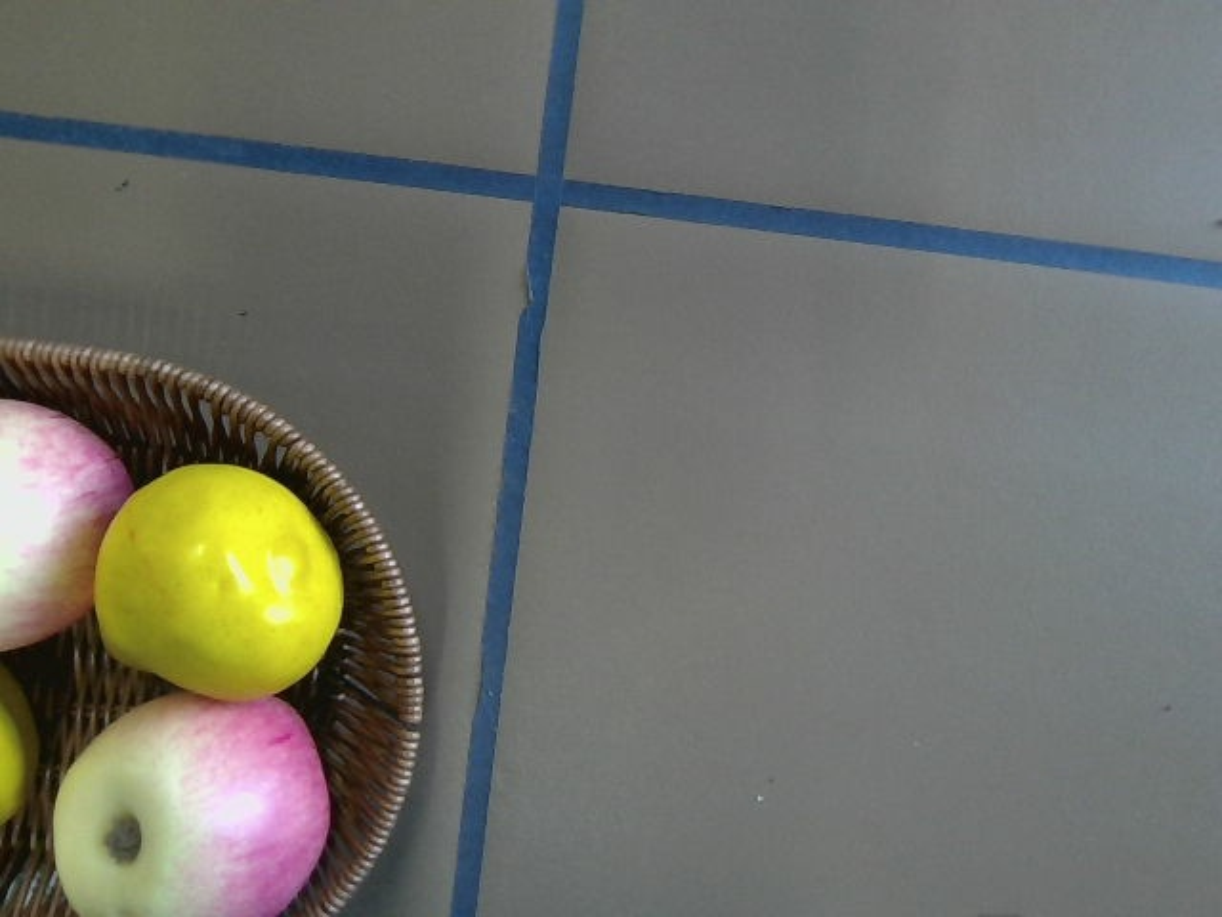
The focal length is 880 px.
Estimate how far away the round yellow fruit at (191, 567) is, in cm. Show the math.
Physical size ≈ 7.4 cm
Endpoints: (108, 532), (334, 629)
Size in the image = sqrt((334 - 108)^2 + (629 - 532)^2) = 246 px
Distance from the camera = focal length * physical size / size in the image = 880 * 7.4 / 246 = 26.5 cm
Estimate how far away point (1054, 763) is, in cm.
35.5
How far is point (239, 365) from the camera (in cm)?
34.0
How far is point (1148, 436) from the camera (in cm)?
34.7
